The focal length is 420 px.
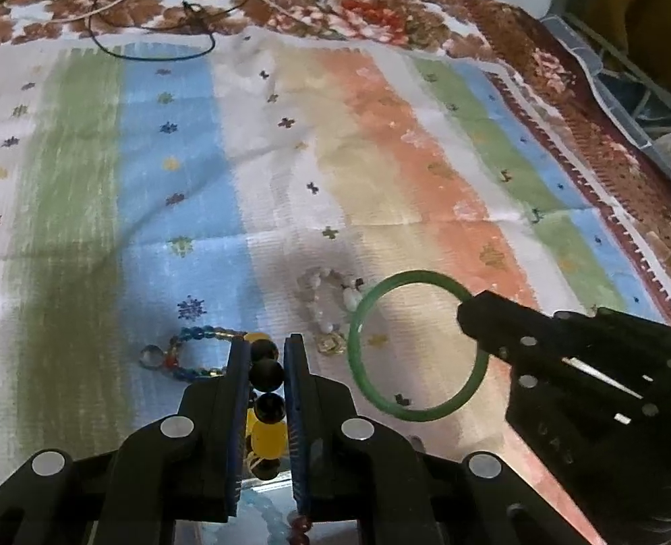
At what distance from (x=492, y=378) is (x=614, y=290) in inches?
12.07

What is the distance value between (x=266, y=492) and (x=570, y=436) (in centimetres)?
20.7

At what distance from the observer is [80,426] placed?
0.751 feet

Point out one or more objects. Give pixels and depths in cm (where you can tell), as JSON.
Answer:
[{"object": "pale bead bracelet", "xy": [329, 299]}, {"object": "floral blanket", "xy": [190, 0], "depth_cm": 59.9}, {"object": "green bangle", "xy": [417, 343]}, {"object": "striped cloth", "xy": [55, 208], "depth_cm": 31.7}, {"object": "multicoloured bead bracelet", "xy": [190, 354]}]

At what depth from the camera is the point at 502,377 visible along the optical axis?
1.187 ft

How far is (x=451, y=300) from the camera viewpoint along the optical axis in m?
0.396

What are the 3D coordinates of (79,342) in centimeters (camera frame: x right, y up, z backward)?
(-18.7, -5.5, -26.3)

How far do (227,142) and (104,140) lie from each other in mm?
139

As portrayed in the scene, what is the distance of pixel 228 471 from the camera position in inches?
2.79

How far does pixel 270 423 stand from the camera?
11.8cm

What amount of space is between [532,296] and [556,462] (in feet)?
1.233

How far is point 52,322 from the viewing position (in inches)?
10.34

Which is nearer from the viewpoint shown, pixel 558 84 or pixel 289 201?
pixel 289 201

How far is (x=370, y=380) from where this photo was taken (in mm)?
319

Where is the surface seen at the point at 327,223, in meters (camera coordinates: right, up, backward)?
(-0.007, 0.047, -0.400)

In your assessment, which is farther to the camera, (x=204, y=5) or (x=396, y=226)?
(x=204, y=5)

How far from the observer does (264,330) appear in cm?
32.0

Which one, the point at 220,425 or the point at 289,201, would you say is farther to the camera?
the point at 289,201
